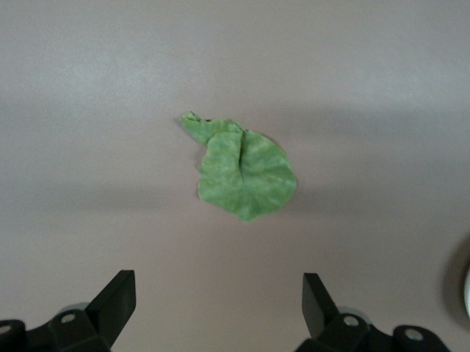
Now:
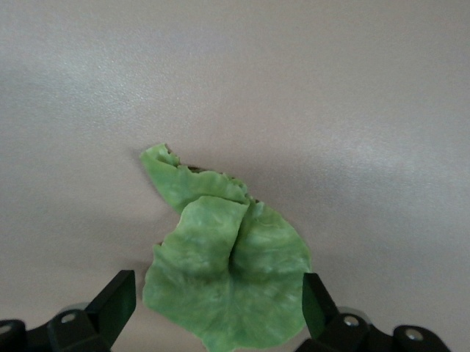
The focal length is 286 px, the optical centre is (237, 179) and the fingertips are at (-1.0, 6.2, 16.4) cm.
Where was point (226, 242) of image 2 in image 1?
[234, 154]
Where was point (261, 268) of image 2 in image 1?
[258, 166]
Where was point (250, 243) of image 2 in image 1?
[248, 153]
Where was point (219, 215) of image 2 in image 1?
[227, 141]
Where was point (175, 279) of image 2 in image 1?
[213, 182]
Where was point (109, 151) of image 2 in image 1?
[162, 122]
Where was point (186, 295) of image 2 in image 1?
[221, 189]
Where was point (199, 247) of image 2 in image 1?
[220, 160]
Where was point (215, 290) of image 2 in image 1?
[235, 182]
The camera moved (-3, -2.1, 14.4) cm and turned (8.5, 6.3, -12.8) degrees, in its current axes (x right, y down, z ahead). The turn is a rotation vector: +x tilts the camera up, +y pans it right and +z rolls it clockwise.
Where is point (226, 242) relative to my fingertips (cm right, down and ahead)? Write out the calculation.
In image 1: (234, 154)
Lens distortion: small
With the camera's turn undone = (234, 154) rotated by (-8.5, -6.3, 12.8) degrees = (204, 193)
Disparity in y = 193 - 242 = -49 px
Pixels from centre = 193 - 179 = 14 px
Depth = (focal length * move down - pixels from centre * move ahead) / disparity = (286 * (-2.1) - 14 * 14.4) / (-49) = (-600.6 - 201.6) / (-49) = -802.2 / (-49) = 16.4 cm
Right of the camera = (x - centre x) * depth / focal length = (226 - 237) * 16.4 / 286 = -0.6 cm
Down from the camera = (y - centre y) * depth / focal length = (242 - 179) * 16.4 / 286 = 3.6 cm
From the fingertips = (right, down, depth) - fingertips = (-0.6, 3.6, 16.4) - (-1.0, 6.2, 16.4) = (0.4, -2.6, 0.0) cm
Between the fingers? no
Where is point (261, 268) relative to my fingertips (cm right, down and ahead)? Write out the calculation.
In image 1: (258, 166)
Lens distortion: small
With the camera's turn undone = (258, 166) rotated by (-8.5, -6.3, 12.8) degrees = (224, 210)
Disparity in y = 210 - 268 = -58 px
Pixels from centre = 210 - 179 = 31 px
Depth = (focal length * move down - pixels from centre * move ahead) / disparity = (286 * (-2.1) - 31 * 14.4) / (-58) = (-600.6 - 446.4) / (-58) = -1047 / (-58) = 18.1 cm
Right of the camera = (x - centre x) * depth / focal length = (261 - 237) * 18.1 / 286 = 1.5 cm
Down from the camera = (y - centre y) * depth / focal length = (268 - 179) * 18.1 / 286 = 5.6 cm
From the fingertips = (right, down, depth) - fingertips = (1.5, 5.6, 18.1) - (-1.0, 6.2, 16.4) = (2.5, -0.6, 1.7) cm
Between the fingers? no
